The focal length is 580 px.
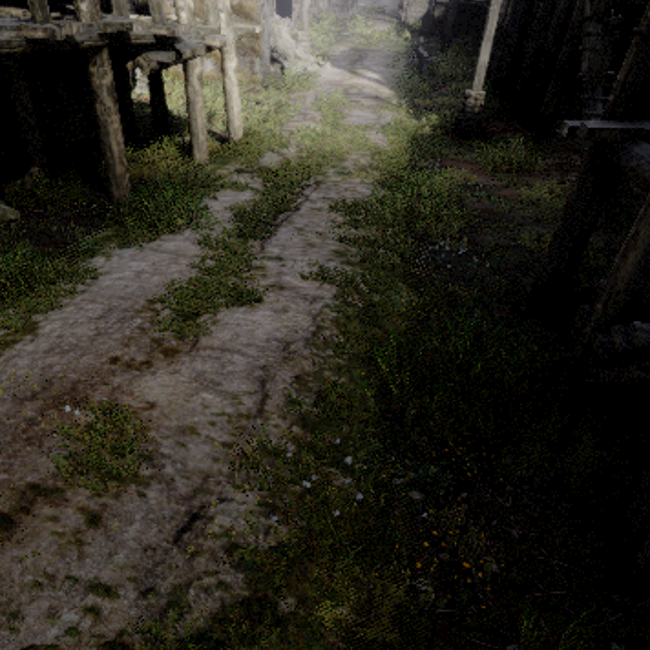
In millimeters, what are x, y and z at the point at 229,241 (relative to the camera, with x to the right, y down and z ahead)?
(-1525, -1228, 9338)

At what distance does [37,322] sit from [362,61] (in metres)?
29.4

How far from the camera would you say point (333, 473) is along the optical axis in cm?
465

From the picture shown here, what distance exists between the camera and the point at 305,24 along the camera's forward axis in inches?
1243

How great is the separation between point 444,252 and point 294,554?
7392 millimetres

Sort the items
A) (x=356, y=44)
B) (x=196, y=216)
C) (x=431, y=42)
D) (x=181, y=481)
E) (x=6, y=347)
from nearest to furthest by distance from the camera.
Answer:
1. (x=181, y=481)
2. (x=6, y=347)
3. (x=196, y=216)
4. (x=356, y=44)
5. (x=431, y=42)

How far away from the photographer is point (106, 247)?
884 cm

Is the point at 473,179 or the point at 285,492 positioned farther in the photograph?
the point at 473,179

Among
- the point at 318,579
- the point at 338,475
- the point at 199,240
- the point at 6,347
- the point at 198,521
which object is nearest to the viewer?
the point at 318,579

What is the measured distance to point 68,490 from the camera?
13.3 feet

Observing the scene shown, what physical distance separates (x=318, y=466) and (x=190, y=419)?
4.07 feet

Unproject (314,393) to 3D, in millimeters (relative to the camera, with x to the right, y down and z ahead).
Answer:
(-110, 670, 5502)

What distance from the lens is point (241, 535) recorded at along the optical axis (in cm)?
383

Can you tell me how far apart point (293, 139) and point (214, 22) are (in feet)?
10.9

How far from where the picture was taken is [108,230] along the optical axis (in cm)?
972

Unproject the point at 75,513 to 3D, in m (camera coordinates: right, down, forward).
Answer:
(-1.77, 1.33, 3.85)

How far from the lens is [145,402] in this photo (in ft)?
17.0

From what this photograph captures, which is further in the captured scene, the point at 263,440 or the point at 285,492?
the point at 263,440

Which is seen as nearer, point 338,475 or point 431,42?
point 338,475

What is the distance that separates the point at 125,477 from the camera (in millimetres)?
4252

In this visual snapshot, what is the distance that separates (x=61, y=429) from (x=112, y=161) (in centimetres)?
749

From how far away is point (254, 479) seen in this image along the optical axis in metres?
4.39

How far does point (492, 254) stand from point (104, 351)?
6.90 metres
